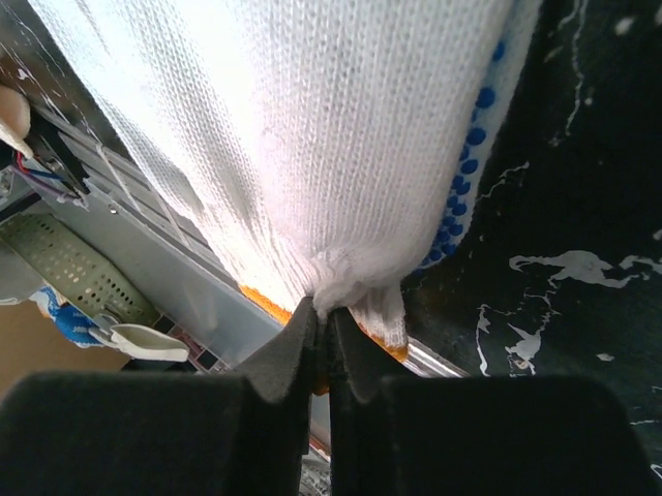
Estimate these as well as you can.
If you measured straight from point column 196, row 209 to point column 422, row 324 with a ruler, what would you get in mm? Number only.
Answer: 90
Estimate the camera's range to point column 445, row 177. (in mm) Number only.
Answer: 74
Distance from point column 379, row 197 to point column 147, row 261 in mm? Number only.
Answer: 410
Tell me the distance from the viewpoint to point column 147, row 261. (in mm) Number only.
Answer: 436
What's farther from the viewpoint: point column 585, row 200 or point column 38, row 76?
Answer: point column 38, row 76
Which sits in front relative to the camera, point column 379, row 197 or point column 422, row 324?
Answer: point column 379, row 197
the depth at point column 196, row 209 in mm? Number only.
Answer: 142
